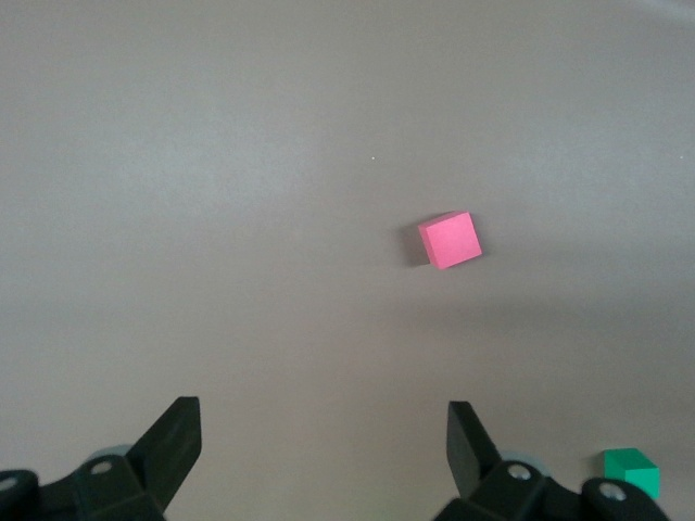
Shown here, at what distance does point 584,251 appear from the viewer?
60.7 cm

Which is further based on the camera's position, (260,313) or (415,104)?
(260,313)

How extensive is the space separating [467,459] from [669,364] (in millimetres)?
680

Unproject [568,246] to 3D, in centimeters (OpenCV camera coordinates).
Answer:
(31.5, -2.6, 60.6)

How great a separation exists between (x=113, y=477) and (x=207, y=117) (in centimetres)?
55.9

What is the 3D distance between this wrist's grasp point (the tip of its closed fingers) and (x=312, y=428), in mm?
517

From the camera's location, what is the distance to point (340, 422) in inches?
25.30

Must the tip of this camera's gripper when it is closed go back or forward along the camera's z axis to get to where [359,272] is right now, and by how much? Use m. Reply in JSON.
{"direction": "forward", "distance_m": 0.446}

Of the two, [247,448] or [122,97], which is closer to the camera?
[122,97]

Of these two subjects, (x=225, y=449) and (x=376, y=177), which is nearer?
(x=376, y=177)

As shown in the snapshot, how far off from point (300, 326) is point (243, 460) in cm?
23.5

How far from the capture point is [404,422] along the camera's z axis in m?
0.643

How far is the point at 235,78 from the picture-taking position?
1.877ft

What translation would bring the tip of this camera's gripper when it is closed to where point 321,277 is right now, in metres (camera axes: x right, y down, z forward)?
(-0.032, -0.045, 0.447)

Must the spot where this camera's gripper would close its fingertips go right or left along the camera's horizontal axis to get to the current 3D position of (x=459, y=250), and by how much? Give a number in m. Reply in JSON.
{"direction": "right", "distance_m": 0.152}

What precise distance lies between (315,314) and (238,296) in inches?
4.54

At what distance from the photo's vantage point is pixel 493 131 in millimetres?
583

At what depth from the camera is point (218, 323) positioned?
621mm

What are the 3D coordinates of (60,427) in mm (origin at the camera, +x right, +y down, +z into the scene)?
(-448, 250, 643)

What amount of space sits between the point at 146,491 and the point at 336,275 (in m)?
0.524

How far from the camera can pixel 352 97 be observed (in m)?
0.576

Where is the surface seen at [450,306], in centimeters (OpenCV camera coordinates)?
(14.5, 6.1, 61.8)

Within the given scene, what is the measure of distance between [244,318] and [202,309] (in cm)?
6.3

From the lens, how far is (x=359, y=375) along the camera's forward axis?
63.2cm

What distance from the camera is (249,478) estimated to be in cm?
65.5
